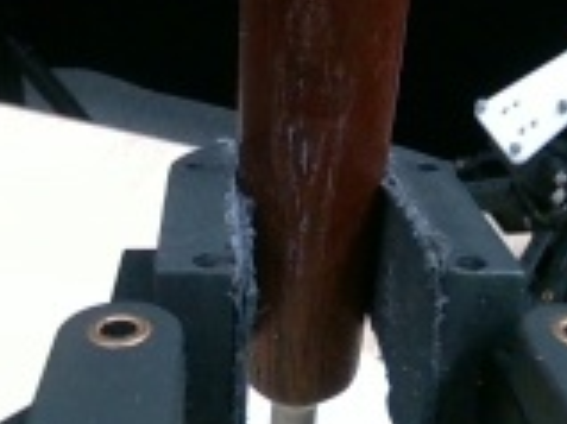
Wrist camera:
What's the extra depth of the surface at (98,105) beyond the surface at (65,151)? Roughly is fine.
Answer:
I'd say 136 centimeters.
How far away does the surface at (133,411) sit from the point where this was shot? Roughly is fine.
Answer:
It's about 6 centimeters away.
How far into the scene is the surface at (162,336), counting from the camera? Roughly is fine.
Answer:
Roughly 7 centimeters.
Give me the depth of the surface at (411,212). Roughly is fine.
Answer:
Close to 9 centimeters.
